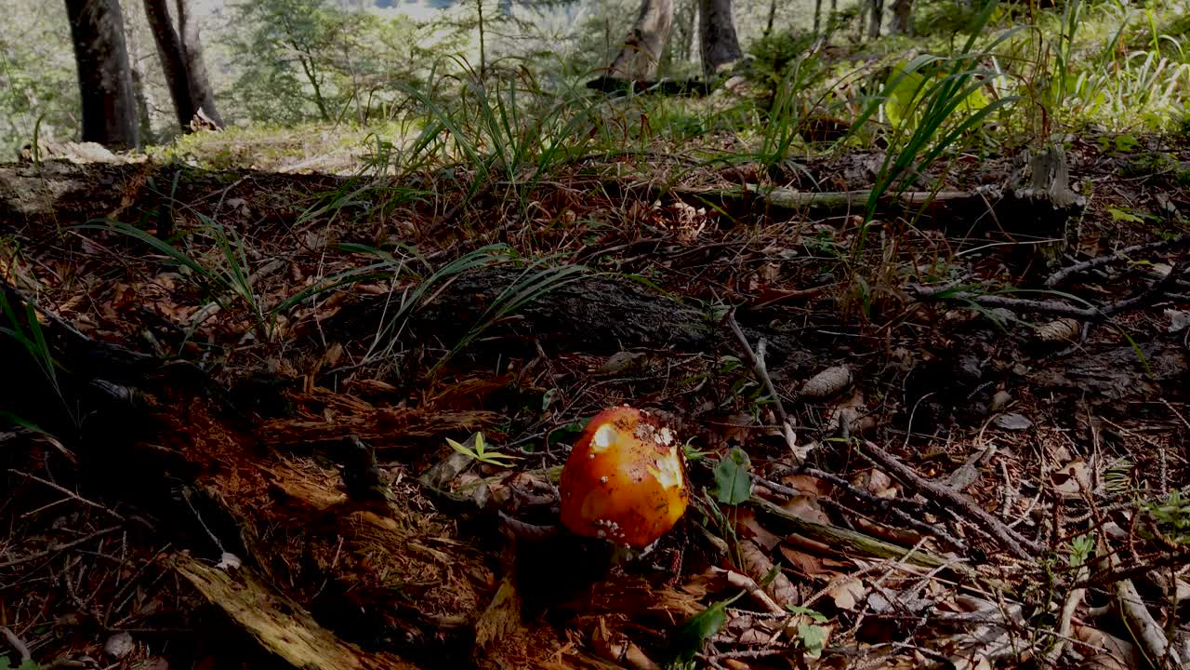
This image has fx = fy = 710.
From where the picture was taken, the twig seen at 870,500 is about 0.47 m away.
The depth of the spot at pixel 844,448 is 0.51 m.
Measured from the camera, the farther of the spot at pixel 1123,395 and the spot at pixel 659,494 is the spot at pixel 1123,395.
